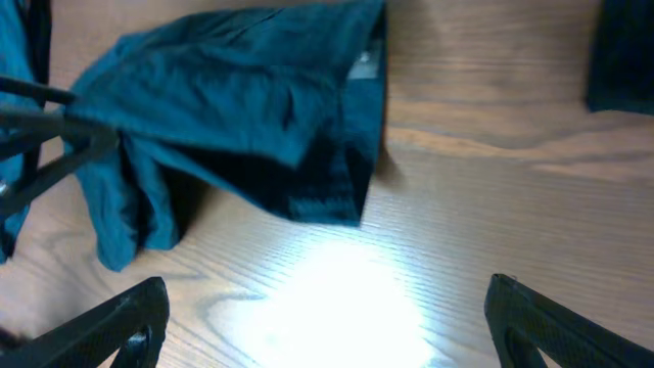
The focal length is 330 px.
Operator: How far are you from the navy fabric located at (x=620, y=78)? Measure from the fingertips.
Robot: 27.4 cm
